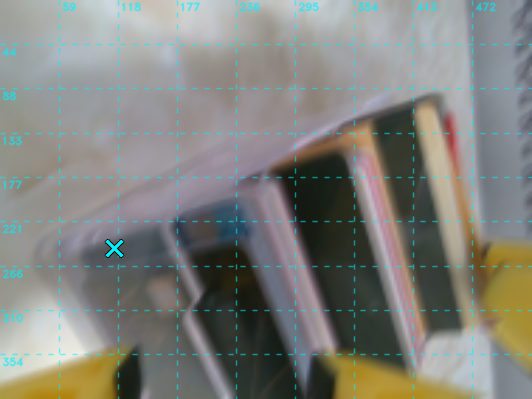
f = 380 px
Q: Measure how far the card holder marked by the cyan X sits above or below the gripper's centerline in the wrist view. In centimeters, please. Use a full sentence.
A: In tool coordinates, the vertical delta from the gripper's pointing axis to the card holder marked by the cyan X is 2 centimeters up.
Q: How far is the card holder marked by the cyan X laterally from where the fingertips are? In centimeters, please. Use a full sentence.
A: Measured sideways from the fingers, the position of the card holder marked by the cyan X is 3 centimeters to the left.
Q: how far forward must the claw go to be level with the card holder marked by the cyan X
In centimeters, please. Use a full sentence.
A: Measured along the approach axis, the fingertips are short of the card holder marked by the cyan X by 2 centimeters.
